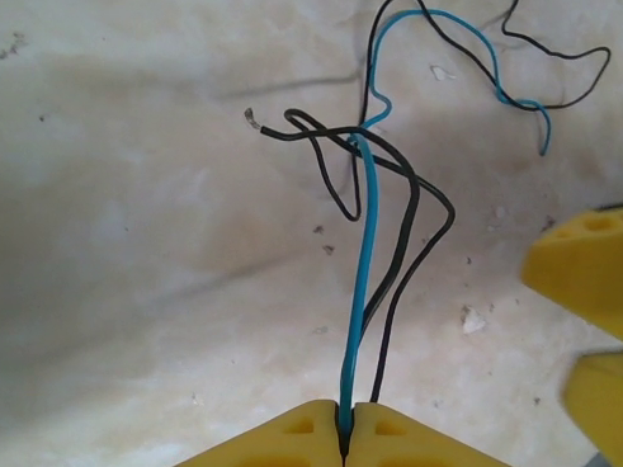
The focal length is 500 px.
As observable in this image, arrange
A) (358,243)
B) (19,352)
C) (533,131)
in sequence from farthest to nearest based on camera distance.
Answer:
(533,131) → (358,243) → (19,352)

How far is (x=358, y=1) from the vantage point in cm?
21.2

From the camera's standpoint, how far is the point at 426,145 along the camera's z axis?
221 millimetres

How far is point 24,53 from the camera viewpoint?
0.148 metres

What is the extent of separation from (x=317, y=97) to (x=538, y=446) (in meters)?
0.197

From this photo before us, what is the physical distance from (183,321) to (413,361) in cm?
9.7

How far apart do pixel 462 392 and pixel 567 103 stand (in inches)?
7.07

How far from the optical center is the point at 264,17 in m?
0.188

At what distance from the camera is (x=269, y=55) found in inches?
7.37

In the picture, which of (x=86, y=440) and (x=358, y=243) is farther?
(x=358, y=243)

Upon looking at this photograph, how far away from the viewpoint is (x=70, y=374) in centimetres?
14.3

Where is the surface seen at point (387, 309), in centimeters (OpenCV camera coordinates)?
(3.1, 3.1, 20.0)

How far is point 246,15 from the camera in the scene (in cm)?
18.5

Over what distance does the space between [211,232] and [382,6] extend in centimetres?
12.7

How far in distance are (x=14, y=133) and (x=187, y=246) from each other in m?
0.057

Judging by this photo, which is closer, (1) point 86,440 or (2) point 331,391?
(1) point 86,440

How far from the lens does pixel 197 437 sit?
6.22 inches

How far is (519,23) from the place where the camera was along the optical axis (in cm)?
26.6

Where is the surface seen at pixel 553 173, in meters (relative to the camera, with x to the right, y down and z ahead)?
(0.133, -0.033, 0.267)

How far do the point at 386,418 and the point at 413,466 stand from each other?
0.040 ft

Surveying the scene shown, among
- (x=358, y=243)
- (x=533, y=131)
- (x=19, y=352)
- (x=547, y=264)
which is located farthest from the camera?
(x=533, y=131)

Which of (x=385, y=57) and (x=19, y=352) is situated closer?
(x=19, y=352)

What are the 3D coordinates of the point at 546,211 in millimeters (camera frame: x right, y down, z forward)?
(126, -12, 260)
